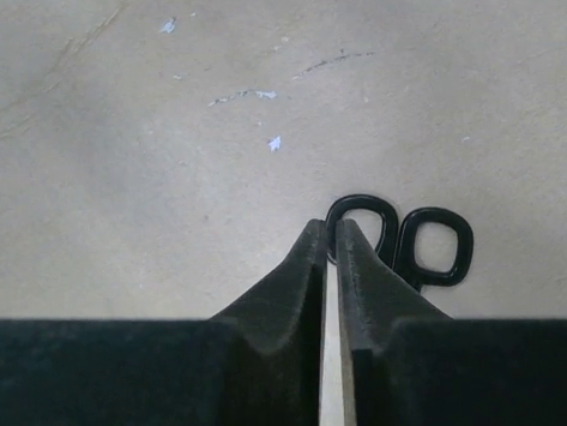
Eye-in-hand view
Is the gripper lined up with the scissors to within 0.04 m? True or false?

false

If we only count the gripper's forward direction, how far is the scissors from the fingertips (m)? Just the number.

0.035

